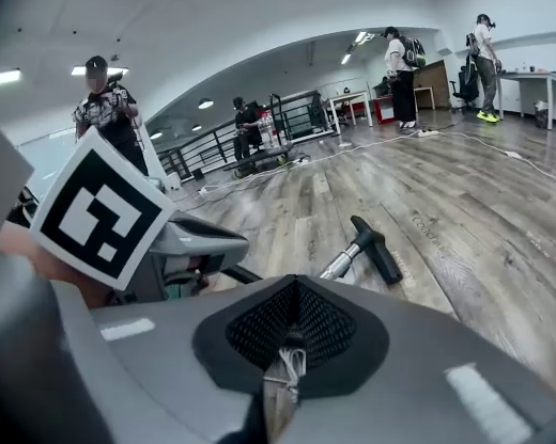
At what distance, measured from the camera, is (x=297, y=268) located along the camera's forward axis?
539 mm

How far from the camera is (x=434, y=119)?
1.701 m

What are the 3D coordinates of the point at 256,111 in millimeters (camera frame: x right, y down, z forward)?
(-471, -2078, 2651)

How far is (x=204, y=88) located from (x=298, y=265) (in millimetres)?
6157

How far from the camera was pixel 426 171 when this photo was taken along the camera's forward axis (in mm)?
664

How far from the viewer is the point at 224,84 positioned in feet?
13.502

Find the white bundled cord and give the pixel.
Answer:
(290, 367)

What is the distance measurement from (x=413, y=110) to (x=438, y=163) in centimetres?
179.6

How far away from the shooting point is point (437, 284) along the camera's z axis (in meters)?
0.284

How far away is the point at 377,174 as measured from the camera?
85.0 cm

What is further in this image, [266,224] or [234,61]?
[234,61]

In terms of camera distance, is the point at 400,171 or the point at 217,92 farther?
the point at 217,92

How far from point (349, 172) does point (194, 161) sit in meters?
5.059

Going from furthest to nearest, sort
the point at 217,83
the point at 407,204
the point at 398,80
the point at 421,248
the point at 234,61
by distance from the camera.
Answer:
the point at 217,83 > the point at 234,61 > the point at 398,80 > the point at 407,204 > the point at 421,248

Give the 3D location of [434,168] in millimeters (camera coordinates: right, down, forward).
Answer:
(905, -283, 649)

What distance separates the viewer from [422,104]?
308.1 cm

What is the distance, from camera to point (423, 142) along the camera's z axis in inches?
39.71

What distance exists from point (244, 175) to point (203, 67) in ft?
10.544
